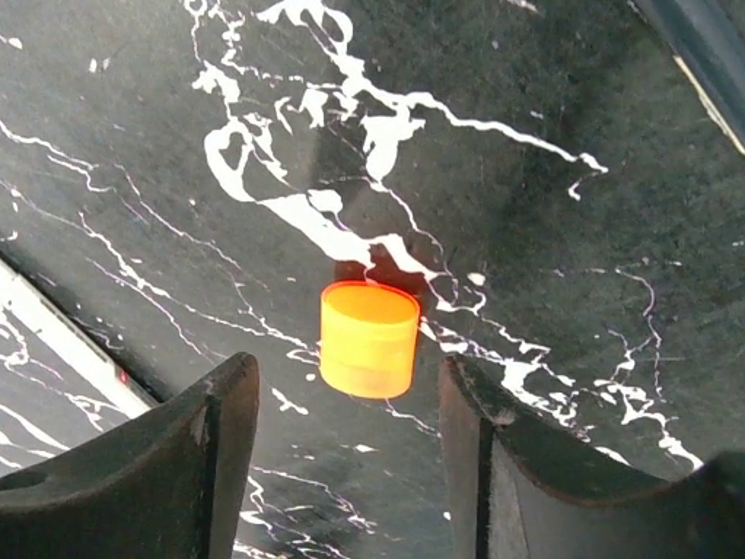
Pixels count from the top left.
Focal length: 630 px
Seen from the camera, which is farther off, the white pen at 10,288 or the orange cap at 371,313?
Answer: The white pen
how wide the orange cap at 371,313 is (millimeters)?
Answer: ~26 mm
